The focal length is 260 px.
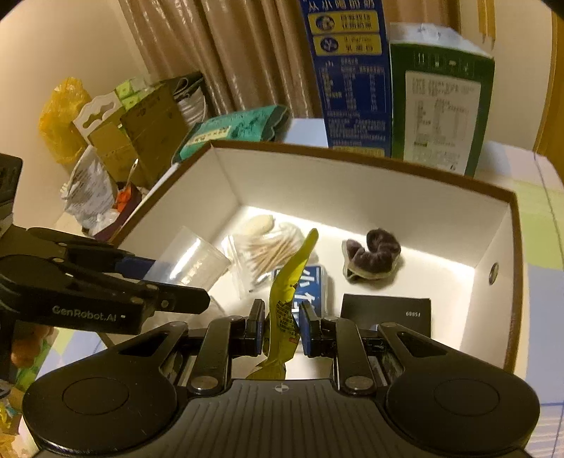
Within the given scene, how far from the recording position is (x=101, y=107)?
0.953 m

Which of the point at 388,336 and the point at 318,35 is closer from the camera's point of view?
the point at 388,336

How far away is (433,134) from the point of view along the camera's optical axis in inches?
10.37

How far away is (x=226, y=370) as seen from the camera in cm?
6.2

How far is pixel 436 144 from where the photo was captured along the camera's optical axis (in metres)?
0.272

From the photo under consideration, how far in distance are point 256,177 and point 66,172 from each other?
54.80 inches

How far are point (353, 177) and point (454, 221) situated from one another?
0.106 meters

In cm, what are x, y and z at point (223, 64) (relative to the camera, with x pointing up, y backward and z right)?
(92.9, -113.1, -30.2)

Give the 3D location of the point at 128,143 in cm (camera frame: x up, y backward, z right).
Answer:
(38.1, -85.0, -59.4)

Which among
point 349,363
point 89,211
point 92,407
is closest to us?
point 92,407

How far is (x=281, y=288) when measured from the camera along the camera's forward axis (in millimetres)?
129

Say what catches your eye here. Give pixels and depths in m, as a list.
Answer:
- tall cartons [347, 81]: 0.260 m

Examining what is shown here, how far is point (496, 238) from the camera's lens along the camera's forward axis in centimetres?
17.3

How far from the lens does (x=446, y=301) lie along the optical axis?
0.712 feet

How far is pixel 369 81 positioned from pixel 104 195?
1012 mm

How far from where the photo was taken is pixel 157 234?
27.8 centimetres

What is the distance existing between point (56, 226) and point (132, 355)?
4.984 ft

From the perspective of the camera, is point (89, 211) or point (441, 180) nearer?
point (441, 180)
